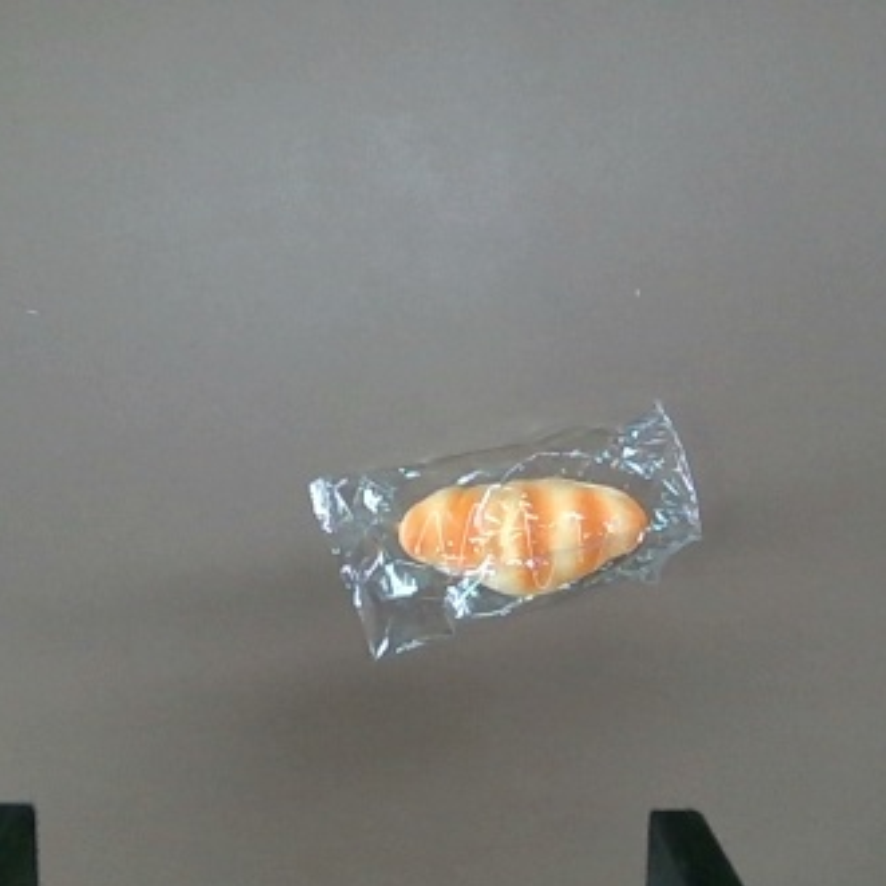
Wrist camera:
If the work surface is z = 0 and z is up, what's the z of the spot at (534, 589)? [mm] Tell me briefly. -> It's 19 mm up.
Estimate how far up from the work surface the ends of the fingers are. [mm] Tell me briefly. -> I'd estimate 419 mm.
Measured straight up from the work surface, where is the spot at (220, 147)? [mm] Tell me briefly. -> Its height is 0 mm.
